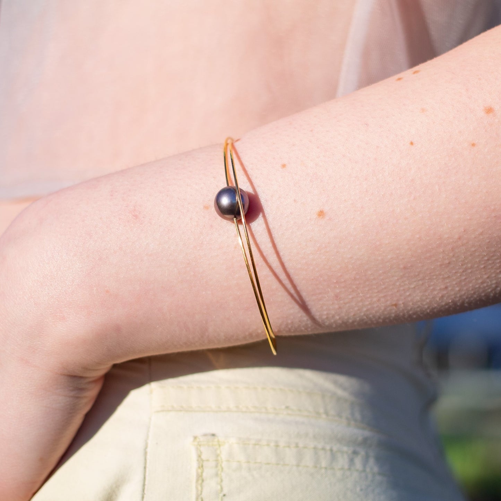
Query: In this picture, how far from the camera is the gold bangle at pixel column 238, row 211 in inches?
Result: 8.0 inches
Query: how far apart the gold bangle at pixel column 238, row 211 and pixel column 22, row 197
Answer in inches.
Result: 4.8 inches
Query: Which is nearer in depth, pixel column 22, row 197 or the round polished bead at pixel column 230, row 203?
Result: the round polished bead at pixel column 230, row 203
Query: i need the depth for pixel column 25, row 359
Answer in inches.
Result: 8.7 inches
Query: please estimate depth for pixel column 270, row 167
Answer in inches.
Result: 8.3 inches
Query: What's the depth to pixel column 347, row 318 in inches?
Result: 8.3 inches
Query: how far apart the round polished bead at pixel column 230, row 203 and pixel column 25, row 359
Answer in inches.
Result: 3.3 inches
